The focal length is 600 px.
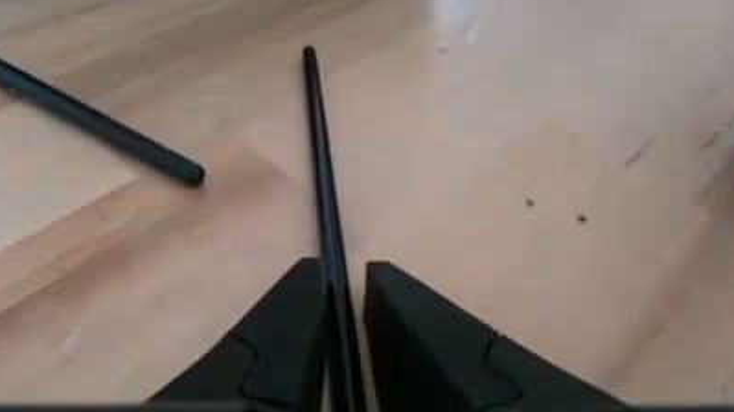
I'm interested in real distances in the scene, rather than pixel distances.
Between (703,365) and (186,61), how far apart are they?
13.0cm

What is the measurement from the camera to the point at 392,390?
0.288 feet

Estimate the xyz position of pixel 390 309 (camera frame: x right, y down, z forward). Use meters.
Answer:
(0.003, 0.015, 0.087)

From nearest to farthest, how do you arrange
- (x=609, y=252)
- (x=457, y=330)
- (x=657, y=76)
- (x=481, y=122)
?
(x=457, y=330) < (x=609, y=252) < (x=481, y=122) < (x=657, y=76)

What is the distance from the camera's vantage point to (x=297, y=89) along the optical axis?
149mm

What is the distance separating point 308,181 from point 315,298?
43mm

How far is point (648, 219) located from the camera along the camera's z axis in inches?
5.17

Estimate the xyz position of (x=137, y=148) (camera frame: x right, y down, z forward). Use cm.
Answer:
(-4.9, -1.2, 12.1)

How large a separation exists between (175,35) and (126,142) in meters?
0.050

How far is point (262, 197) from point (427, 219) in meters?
0.034

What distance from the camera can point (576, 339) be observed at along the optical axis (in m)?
0.108

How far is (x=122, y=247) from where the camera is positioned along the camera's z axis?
0.108m

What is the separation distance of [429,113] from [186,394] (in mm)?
103

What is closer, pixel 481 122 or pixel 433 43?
pixel 481 122

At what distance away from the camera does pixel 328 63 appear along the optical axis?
6.23 inches

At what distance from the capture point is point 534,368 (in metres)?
0.069

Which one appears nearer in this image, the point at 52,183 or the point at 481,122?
the point at 52,183

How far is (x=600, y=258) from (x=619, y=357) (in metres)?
0.022

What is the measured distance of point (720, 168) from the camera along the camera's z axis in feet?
0.478

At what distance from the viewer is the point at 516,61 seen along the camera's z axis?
16.7 centimetres

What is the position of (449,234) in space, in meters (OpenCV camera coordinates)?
(0.016, 0.006, 0.122)

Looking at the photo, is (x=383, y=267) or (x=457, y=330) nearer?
(x=457, y=330)

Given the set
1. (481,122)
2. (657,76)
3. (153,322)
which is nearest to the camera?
(153,322)
